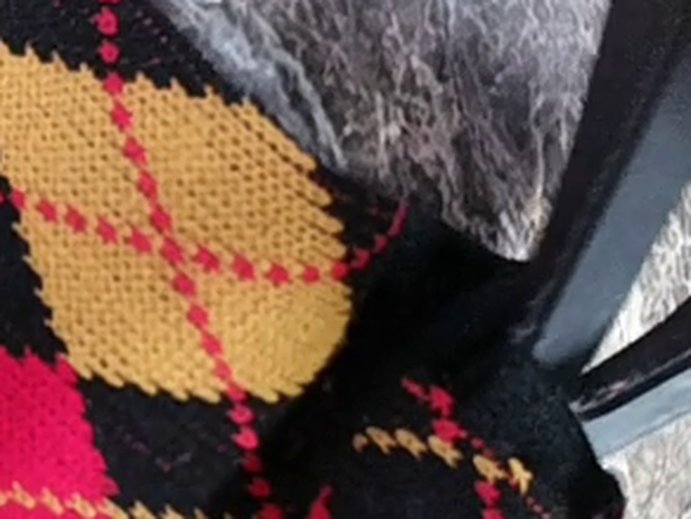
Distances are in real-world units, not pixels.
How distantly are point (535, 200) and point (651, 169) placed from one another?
0.108ft

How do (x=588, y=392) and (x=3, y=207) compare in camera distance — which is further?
(x=588, y=392)

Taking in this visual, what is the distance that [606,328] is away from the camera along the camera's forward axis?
10.5 cm

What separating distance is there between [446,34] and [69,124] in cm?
5.7

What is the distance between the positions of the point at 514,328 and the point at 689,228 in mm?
65

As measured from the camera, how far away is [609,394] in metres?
0.112

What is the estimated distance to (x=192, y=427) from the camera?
0.093 metres

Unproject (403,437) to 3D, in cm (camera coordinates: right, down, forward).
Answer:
(0.7, 1.9, 8.8)

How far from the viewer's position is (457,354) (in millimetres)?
95

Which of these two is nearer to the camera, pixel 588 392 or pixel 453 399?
pixel 453 399

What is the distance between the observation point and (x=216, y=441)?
0.094 meters

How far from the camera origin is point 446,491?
0.280 ft

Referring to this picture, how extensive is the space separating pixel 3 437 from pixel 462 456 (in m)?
0.051

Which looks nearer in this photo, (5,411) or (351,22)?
(5,411)

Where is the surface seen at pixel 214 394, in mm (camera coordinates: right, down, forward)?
(-16, 16, 94)

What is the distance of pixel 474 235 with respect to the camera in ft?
0.389

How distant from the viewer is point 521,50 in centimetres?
12.4

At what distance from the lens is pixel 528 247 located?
124 millimetres

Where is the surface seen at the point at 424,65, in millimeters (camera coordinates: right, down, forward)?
(12, -28, 115)

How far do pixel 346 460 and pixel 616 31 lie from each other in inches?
2.41

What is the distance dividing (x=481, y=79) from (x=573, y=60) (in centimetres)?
2.1
